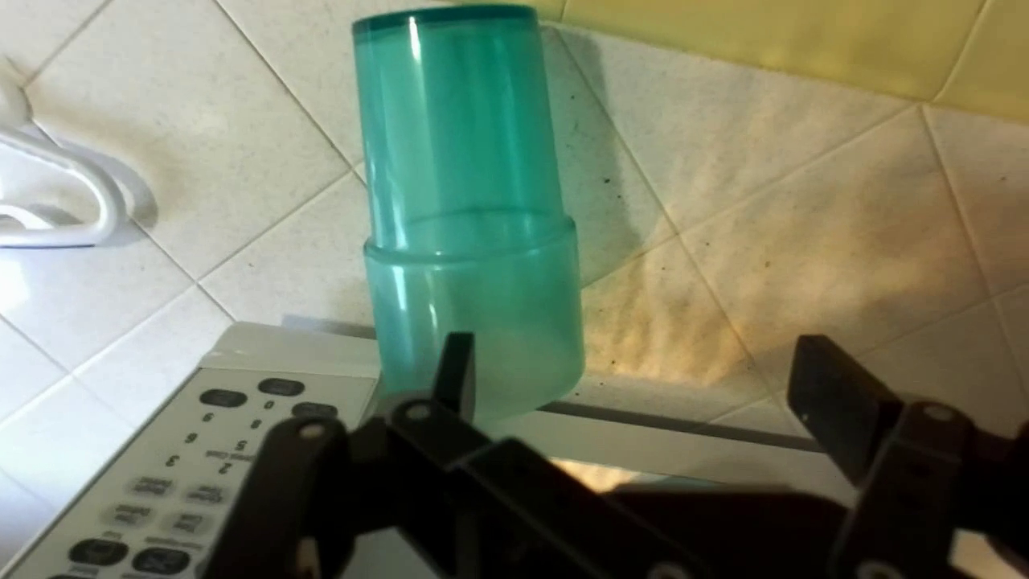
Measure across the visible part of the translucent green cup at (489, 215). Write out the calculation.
True size ~ 7.3 cm
Opposite edges: (371, 221), (565, 212)
Size in pixels = sqrt((565 - 371)**2 + (221 - 212)**2) = 194 px
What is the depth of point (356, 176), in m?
0.272
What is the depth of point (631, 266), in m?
0.285
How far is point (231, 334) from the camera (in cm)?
27.6
